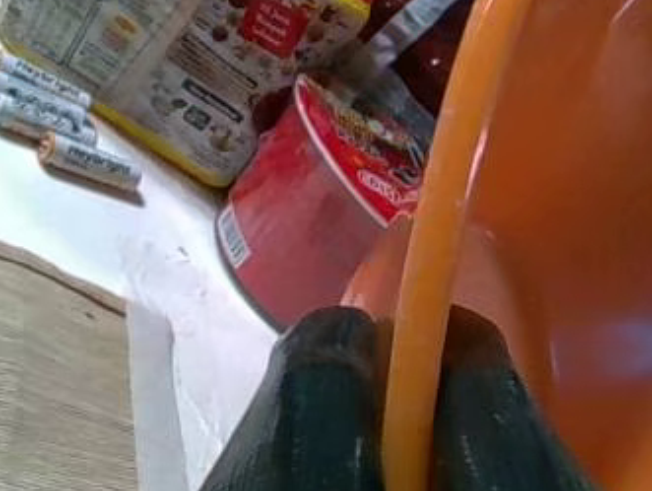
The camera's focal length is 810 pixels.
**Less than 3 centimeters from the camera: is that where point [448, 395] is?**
No

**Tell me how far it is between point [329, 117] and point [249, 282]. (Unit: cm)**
About 8.8 centimeters

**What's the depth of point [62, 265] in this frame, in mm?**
About 318 millimeters

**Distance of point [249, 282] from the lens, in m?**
About 0.388 meters

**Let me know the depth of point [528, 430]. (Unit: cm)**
About 6.5 centimeters

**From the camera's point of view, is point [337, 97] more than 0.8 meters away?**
No

